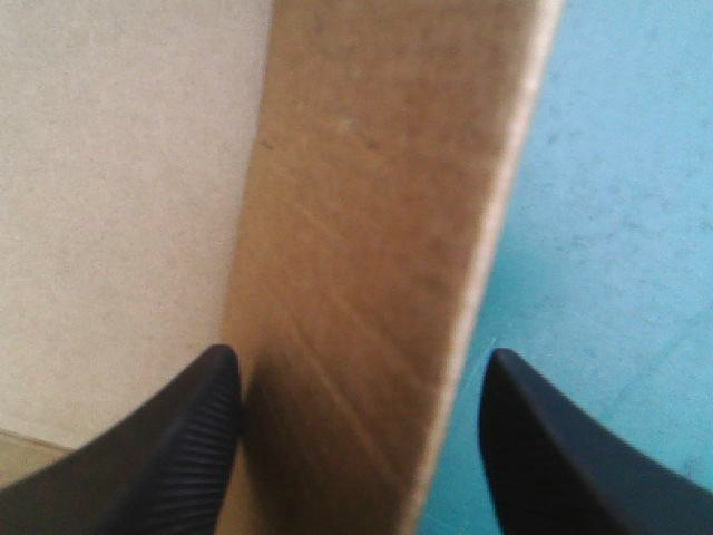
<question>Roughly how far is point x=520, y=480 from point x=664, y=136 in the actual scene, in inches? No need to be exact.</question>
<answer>Estimated: 4 in.</answer>
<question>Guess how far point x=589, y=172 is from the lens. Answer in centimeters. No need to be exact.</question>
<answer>I'd estimate 16 cm.</answer>
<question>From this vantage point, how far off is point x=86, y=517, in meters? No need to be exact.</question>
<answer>Maybe 0.06 m.</answer>
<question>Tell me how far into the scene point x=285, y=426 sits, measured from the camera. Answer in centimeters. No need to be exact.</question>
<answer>Estimated at 11 cm.</answer>
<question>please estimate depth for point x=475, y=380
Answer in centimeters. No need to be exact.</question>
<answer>17 cm, roughly.</answer>
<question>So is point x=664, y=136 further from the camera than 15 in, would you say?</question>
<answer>no</answer>
